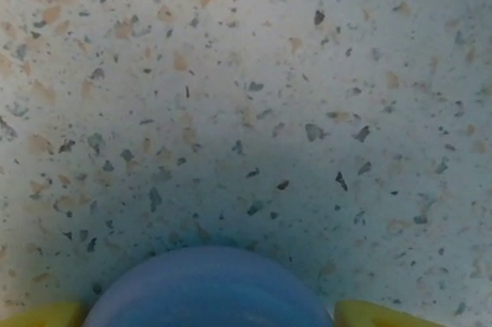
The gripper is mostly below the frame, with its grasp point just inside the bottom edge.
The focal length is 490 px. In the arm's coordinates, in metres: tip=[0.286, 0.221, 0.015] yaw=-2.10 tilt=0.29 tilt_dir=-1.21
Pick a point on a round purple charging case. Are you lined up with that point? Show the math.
Round purple charging case: pixel (207, 320)
Spot straight below the gripper: (209, 326)
Offset right in the picture ≈ -0.003 m
Offset up in the picture ≈ 0.011 m
Picture right, in the arm's axes = (cos(yaw), sin(yaw)) = (cos(-2.10), sin(-2.10)) = (-0.505, -0.863)
Picture up, in the arm's axes = (-sin(yaw), cos(yaw)) = (0.863, -0.505)
Move = offset right × picture right + offset up × picture up = -0.003 × (-0.505, -0.863) + 0.011 × (0.863, -0.505) = (0.011, -0.003) m
Goal = tip + move = (0.286, 0.221) + (0.011, -0.003) = (0.297, 0.218) m
Length of the move = √(0.011² + (-0.003)²) = 0.011 m
Lined up (within 0.02 m)? 0.011 < 0.02, so yes
